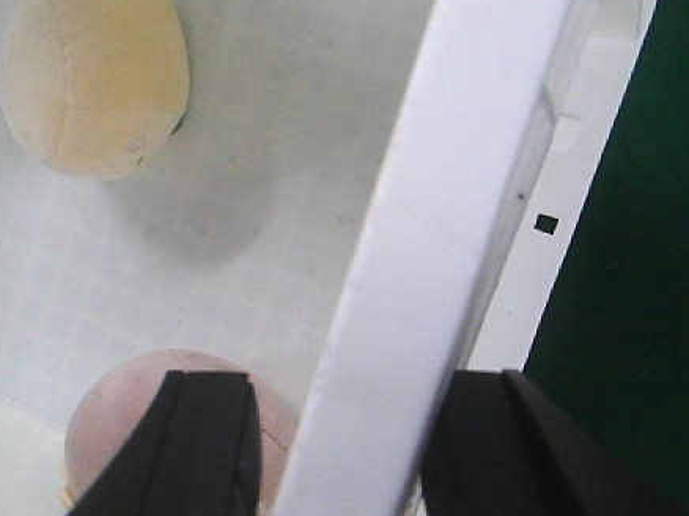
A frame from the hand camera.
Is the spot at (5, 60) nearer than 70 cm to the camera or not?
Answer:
Yep.
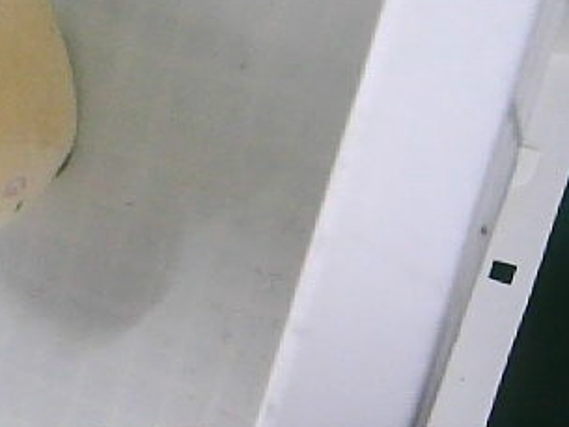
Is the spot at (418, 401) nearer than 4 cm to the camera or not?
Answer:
Nope.
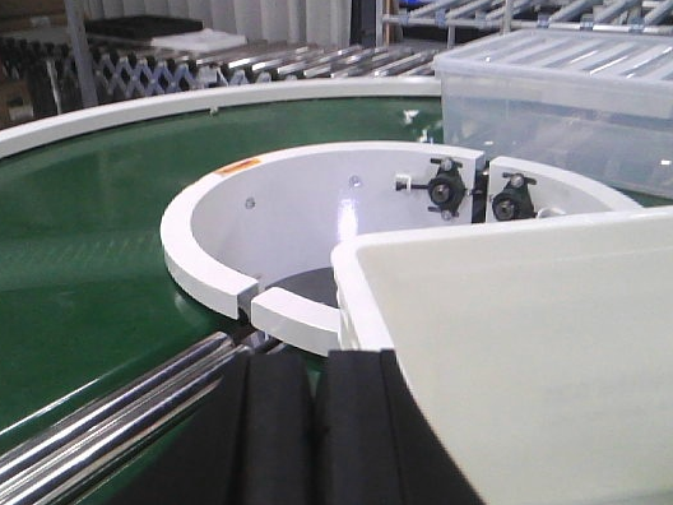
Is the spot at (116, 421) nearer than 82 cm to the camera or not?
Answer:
Yep.
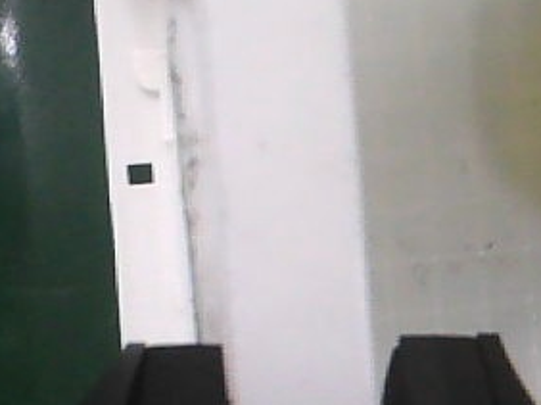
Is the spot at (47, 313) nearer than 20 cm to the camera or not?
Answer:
Nope.
